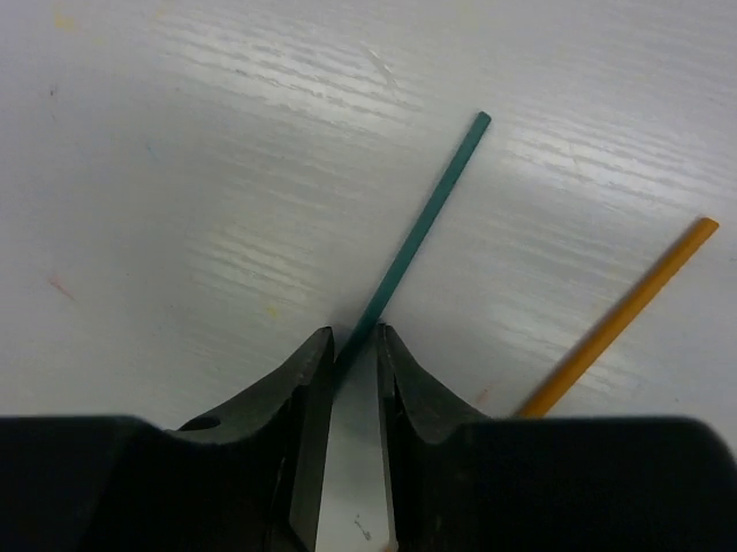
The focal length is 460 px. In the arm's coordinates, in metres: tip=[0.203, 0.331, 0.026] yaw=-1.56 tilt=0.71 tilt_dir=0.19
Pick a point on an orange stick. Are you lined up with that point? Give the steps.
Orange stick: pixel (625, 311)
Where the gripper would land if it went straight down: (355, 336)
Error right in the image ~ 0.082 m
Error up in the image ~ 0.011 m
Image right, in the arm's axes = (cos(yaw), sin(yaw)) = (cos(-1.56), sin(-1.56)) = (0.011, -1.000)
Image up, in the arm's axes = (-sin(yaw), cos(yaw)) = (1.000, 0.011)
Move = error right * image right + error up * image up = 0.082 * (0.011, -1.000) + 0.011 * (1.000, 0.011) = (0.012, -0.082) m
New position = tip + move = (0.203, 0.331) + (0.012, -0.082) = (0.215, 0.249) m
Length of the move = sqrt(0.012**2 + (-0.082)**2) = 0.083 m
Lined up (within 0.02 m)? 0.083 >= 0.02, so no
